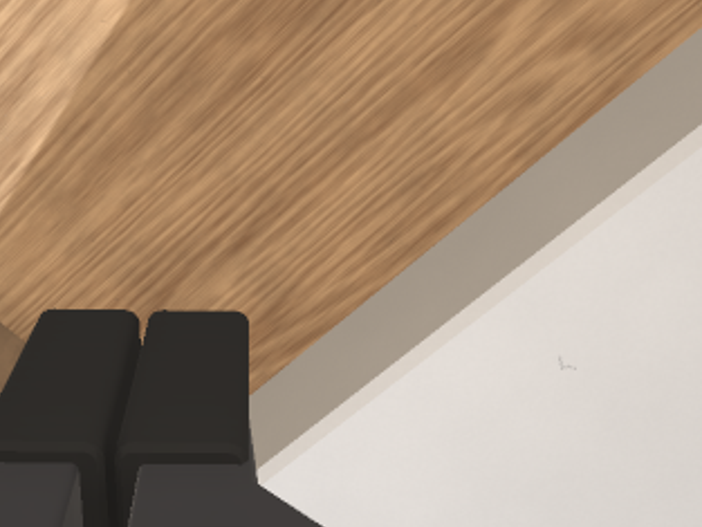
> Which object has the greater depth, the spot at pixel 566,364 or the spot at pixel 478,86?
spot at pixel 478,86
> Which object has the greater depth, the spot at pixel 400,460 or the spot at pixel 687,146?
spot at pixel 400,460
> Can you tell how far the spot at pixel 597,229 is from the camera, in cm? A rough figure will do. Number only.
14
